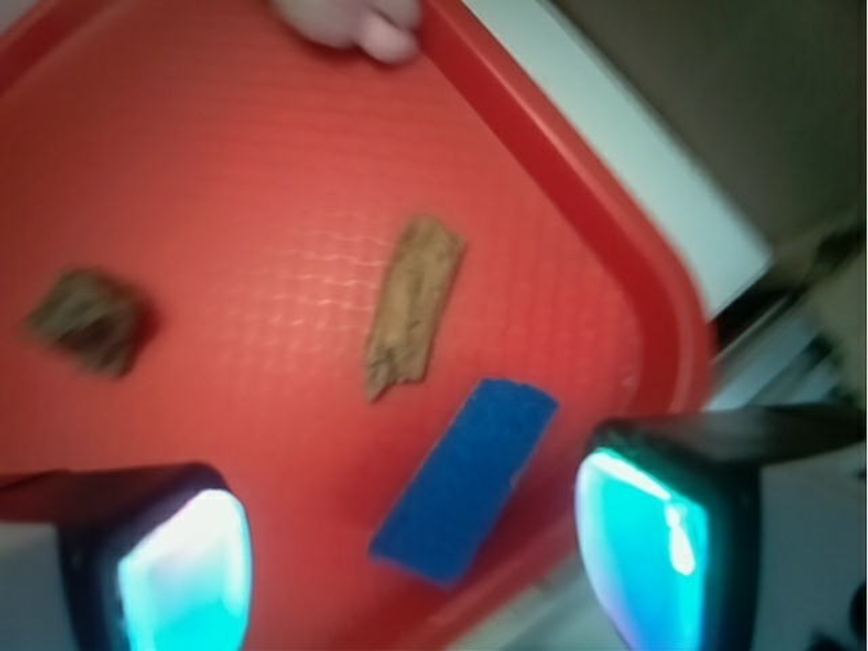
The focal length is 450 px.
Could you tell me how long the blue sponge at <464, 482> is in the real world, in centimetres? -> 6.8cm.
Can you estimate how wide the blue sponge at <464, 482> actually is, in centimetres? -> 2.8cm.
Could you work out the distance between the rock at <90, 319> and the blue sponge at <464, 482>, in centimetres? -> 12.8cm.
Width across the rock at <90, 319>, please. [centimetres] -> 3.4cm.
